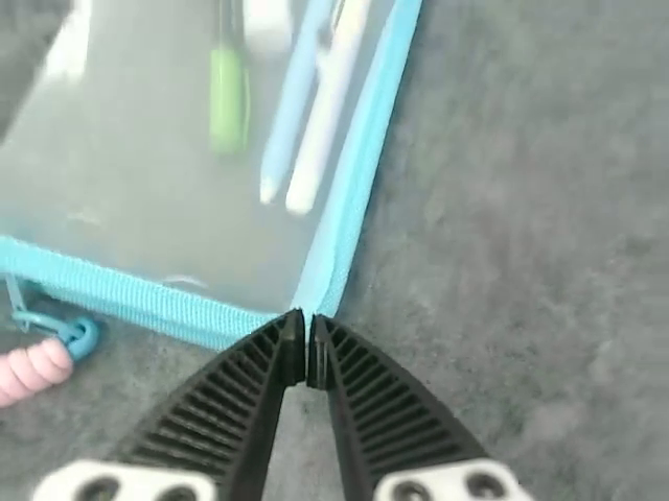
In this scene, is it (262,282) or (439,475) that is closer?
(439,475)

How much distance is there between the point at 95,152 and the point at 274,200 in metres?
0.072

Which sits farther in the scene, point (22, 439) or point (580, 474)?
point (580, 474)

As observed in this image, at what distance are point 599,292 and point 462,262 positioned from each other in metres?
0.065

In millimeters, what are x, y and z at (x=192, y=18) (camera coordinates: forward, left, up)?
(212, 68, 105)

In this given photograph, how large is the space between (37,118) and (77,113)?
0.050ft

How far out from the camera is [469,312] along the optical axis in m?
0.199

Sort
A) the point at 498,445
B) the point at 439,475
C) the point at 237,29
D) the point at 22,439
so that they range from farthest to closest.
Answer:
the point at 237,29 > the point at 498,445 > the point at 22,439 > the point at 439,475

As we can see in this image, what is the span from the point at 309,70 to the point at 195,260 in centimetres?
10.1

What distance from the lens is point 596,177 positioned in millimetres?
229

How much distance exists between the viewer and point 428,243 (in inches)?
8.02

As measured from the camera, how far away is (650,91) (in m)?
0.252

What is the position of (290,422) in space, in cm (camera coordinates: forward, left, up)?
(17.4, 2.0, -6.3)

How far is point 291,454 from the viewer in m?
0.171

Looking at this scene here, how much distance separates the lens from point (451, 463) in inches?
3.12

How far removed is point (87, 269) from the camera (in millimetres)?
162

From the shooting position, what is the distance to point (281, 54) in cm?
21.5

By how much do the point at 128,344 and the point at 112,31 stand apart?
134 mm

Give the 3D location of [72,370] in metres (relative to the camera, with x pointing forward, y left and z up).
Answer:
(0.166, 0.096, -0.042)

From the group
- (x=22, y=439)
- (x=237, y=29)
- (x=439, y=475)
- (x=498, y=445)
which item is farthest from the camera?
(x=237, y=29)

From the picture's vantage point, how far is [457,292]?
20.0 cm

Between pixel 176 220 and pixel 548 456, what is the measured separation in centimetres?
17.5

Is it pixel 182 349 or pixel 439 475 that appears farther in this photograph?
pixel 182 349
